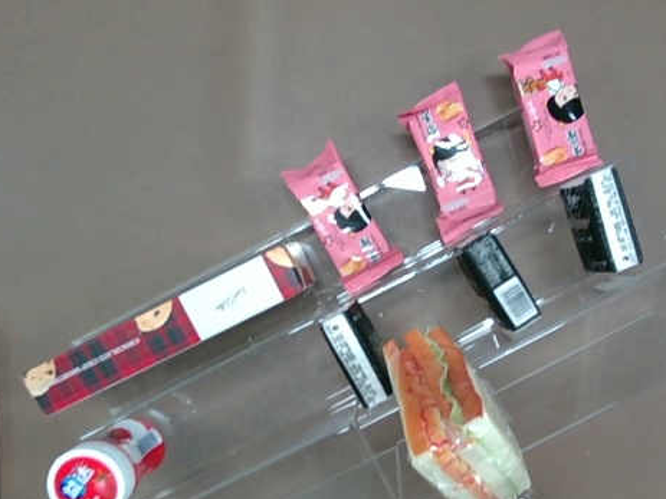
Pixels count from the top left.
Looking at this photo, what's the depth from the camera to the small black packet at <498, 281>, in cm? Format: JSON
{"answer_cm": 40.1}
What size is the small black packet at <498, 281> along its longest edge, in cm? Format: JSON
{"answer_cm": 7.3}
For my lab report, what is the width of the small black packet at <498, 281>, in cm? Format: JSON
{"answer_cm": 3.2}
